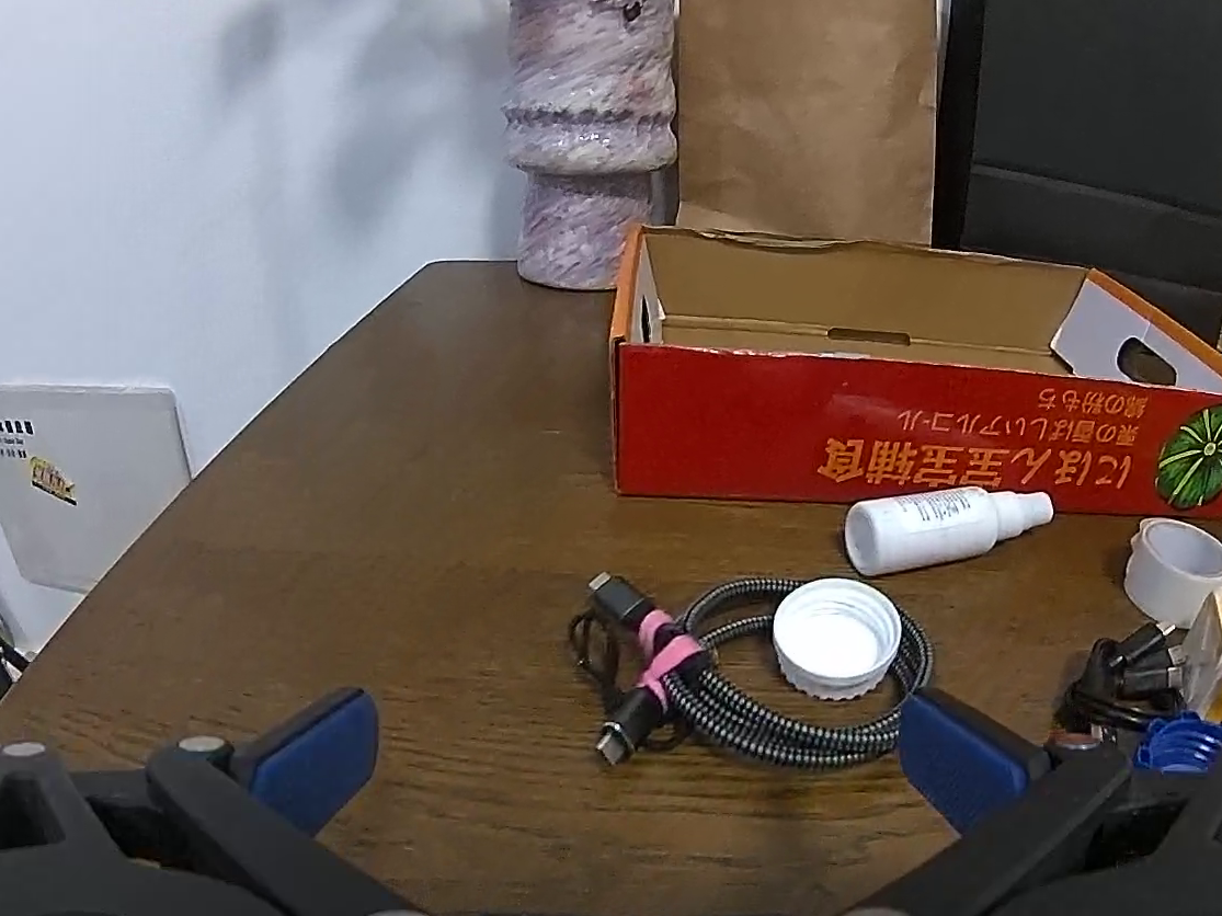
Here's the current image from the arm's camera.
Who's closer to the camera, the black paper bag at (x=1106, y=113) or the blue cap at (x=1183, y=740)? The blue cap, it seems.
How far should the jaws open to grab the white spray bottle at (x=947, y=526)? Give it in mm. 28 millimetres or so.
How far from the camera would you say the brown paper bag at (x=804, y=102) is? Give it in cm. Close to 57 centimetres.
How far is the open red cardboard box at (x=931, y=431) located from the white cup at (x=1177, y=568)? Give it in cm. roughly 12 centimetres
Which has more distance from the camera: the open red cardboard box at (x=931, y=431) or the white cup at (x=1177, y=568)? I think the open red cardboard box.
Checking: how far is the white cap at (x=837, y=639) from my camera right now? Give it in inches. About 10 inches from the camera.
